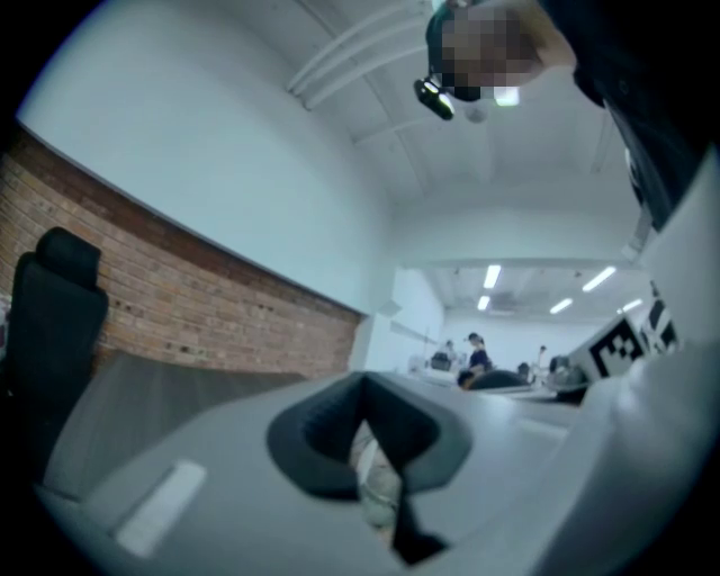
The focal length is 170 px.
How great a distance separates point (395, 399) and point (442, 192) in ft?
8.312

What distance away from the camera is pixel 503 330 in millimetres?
4607

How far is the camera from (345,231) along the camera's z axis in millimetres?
1453

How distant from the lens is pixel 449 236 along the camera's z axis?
1.736 m

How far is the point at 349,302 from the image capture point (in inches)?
59.53

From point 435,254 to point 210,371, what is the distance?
2.124 m

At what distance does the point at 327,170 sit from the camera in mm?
1229

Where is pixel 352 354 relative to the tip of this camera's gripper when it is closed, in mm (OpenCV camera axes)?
(-97, 672, 1666)

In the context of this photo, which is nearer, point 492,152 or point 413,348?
point 492,152

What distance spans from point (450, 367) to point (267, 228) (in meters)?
3.947

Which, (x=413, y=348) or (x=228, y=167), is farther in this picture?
(x=413, y=348)

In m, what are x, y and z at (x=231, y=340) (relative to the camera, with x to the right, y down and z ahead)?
(-0.753, 0.302, 0.825)

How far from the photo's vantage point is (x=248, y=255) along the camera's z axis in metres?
0.797

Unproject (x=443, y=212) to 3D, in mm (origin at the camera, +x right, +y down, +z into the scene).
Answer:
(1017, -940, 1865)

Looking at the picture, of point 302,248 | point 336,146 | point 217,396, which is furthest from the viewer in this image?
point 336,146

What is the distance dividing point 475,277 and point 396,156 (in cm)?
335.4

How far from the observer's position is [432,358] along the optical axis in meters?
3.396

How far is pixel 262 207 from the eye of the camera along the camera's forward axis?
842 millimetres

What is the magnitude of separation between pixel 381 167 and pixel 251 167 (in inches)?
62.19

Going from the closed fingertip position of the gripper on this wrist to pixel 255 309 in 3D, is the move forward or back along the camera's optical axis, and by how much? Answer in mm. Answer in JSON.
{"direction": "forward", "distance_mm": 851}

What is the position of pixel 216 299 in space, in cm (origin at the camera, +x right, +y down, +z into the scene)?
(-78.9, 6.2, 76.5)

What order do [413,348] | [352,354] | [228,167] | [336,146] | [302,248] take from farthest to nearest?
[413,348], [352,354], [336,146], [302,248], [228,167]

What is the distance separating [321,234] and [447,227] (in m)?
1.442

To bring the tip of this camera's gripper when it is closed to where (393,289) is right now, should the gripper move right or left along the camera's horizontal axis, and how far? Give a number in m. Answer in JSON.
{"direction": "right", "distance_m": 0.337}

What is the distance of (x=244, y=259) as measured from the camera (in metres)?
0.834

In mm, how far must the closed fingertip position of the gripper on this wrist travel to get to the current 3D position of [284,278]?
1091
